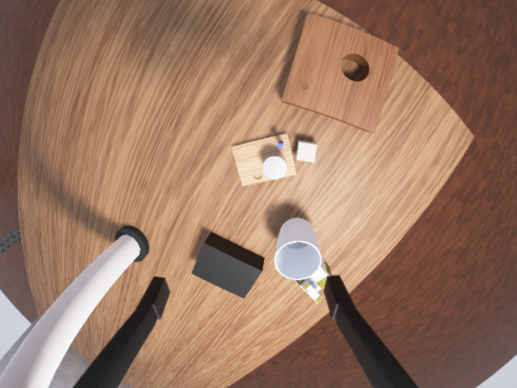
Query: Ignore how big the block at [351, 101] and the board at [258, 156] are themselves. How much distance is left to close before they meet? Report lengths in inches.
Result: 1.9
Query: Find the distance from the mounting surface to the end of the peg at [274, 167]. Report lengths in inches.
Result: 1.5
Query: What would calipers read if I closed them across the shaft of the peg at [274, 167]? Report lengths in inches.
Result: 1.4
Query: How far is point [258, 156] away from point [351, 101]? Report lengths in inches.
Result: 6.9
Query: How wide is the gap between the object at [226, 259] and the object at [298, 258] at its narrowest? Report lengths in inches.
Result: 1.9
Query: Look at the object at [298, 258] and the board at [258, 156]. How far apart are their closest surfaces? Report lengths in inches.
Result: 3.1
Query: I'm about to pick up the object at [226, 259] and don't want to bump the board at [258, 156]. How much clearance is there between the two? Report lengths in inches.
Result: 4.6
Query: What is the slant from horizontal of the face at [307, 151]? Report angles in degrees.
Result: 0
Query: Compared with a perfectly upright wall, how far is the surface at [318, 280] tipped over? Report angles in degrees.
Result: 90
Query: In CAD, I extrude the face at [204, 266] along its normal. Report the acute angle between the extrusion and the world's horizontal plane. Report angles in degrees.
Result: 90
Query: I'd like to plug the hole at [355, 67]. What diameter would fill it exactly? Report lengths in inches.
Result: 1.8
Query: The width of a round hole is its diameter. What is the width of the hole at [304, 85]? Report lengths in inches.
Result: 0.5
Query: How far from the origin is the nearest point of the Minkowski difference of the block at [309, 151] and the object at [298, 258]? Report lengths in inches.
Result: 4.3
